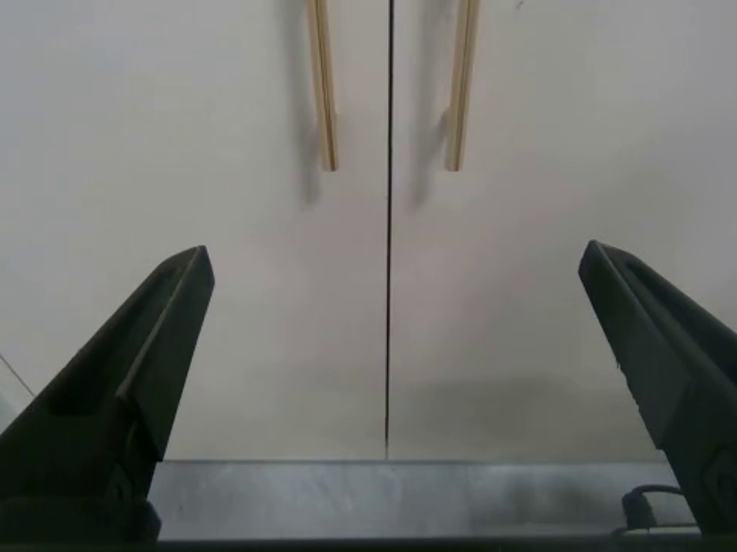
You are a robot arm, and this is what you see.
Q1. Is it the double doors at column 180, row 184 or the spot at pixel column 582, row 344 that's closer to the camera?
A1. double doors at column 180, row 184

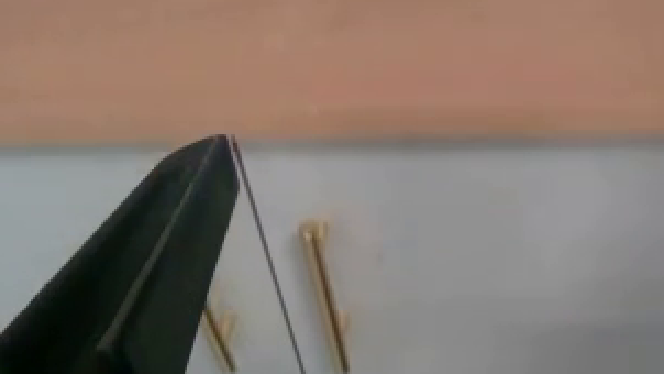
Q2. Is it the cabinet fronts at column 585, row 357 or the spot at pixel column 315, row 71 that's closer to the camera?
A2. spot at pixel column 315, row 71

